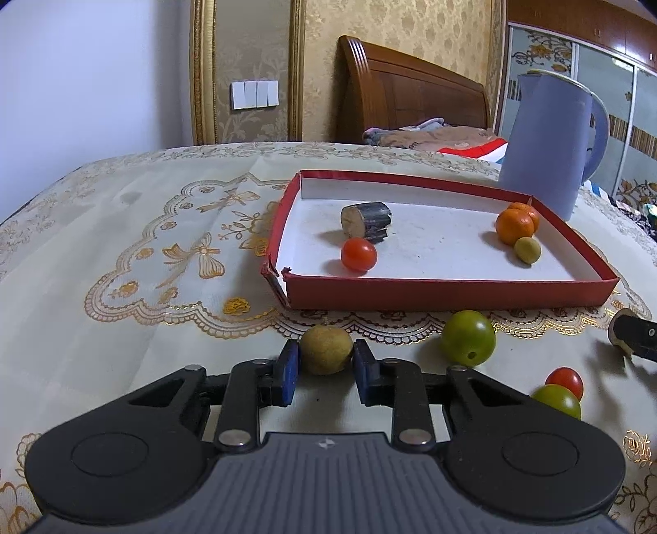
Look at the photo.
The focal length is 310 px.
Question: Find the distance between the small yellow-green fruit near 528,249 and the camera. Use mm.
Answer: 256 millimetres.

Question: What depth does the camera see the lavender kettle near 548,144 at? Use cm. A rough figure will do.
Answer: 35 centimetres.

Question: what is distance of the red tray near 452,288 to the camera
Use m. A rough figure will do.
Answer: 0.19 metres.

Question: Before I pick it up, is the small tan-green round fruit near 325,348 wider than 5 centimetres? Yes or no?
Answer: No.

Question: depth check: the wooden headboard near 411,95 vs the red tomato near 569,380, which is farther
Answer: The wooden headboard.

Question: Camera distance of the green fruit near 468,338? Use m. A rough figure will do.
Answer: 0.16 metres.

